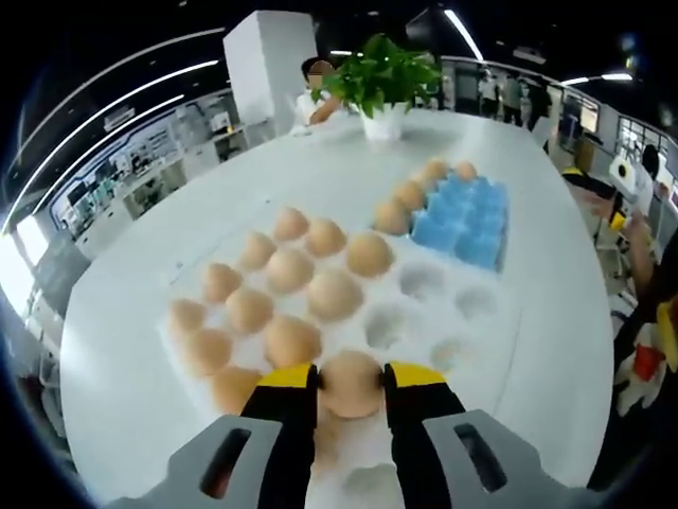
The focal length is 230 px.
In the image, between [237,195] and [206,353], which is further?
[237,195]

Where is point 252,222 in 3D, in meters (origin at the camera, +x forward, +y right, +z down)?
(0.357, -0.160, -0.063)

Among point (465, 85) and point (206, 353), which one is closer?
point (206, 353)

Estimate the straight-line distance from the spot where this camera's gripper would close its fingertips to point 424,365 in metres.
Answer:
0.059

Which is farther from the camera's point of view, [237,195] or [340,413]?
[237,195]

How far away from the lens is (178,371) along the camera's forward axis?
0.133m

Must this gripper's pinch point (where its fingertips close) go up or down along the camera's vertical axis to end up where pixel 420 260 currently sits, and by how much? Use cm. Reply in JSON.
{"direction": "up", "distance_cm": 5.0}

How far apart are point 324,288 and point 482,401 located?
0.514 ft

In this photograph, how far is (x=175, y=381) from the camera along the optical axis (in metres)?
0.159

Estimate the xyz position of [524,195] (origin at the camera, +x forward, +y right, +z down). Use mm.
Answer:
(335, 362, -129)

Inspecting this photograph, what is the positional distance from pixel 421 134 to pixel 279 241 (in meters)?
0.713

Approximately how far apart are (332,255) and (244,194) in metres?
0.358

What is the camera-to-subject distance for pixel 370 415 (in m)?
0.110

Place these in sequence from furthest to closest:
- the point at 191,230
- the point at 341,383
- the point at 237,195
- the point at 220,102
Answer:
1. the point at 220,102
2. the point at 237,195
3. the point at 191,230
4. the point at 341,383

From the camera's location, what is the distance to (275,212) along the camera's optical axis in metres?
0.369

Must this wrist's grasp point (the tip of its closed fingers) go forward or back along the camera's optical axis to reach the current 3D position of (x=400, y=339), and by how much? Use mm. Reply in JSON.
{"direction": "forward", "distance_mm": 23}

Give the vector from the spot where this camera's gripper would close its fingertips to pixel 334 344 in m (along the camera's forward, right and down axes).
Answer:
(0.024, -0.006, 0.008)

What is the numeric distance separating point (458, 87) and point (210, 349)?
277.30 inches

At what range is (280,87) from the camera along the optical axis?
92.21 inches

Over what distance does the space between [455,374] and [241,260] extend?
222 millimetres

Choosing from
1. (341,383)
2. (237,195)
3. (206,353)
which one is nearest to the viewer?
(341,383)

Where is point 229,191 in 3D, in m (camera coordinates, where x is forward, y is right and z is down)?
(0.498, -0.297, -0.173)

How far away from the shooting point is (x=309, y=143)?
0.726 metres

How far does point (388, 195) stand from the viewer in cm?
36.3

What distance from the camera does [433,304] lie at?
165 mm

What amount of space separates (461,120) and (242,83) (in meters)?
3.249

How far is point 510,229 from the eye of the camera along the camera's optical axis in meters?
0.266
